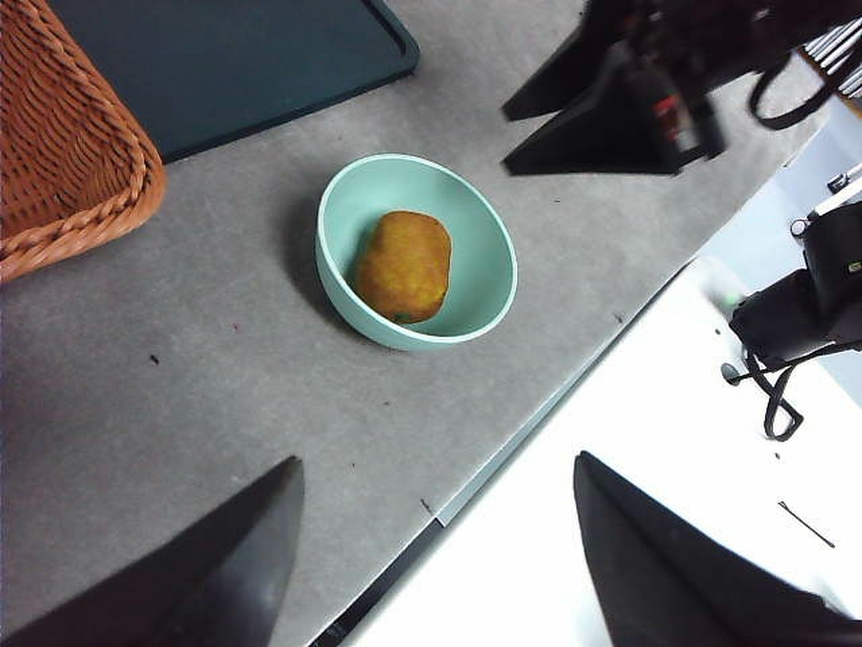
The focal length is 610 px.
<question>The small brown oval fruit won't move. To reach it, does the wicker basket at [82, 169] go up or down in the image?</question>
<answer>down</answer>
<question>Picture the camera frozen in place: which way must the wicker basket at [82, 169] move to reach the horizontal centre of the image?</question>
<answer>right</answer>
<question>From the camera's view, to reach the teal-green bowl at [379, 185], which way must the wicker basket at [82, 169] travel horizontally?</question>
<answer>right</answer>
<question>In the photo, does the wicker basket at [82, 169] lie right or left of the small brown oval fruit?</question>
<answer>left</answer>
